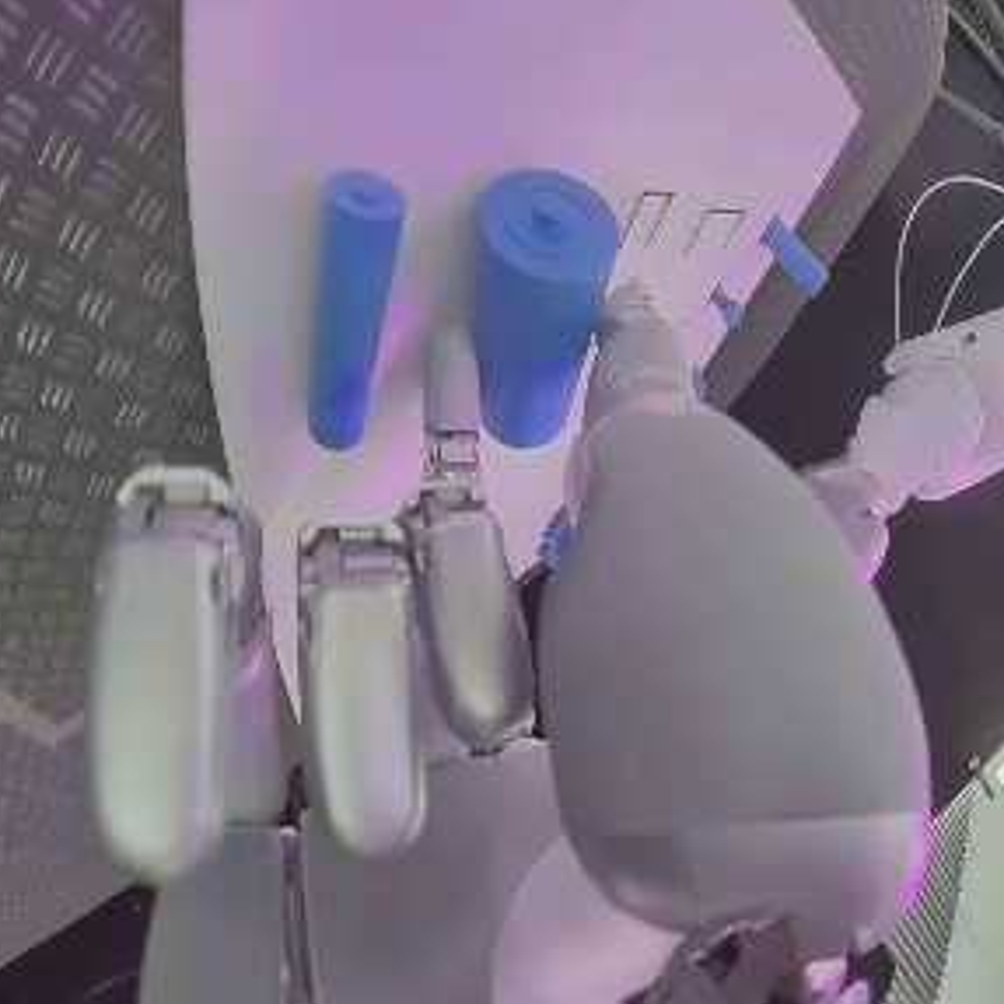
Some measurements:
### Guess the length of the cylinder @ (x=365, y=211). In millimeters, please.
50 mm.

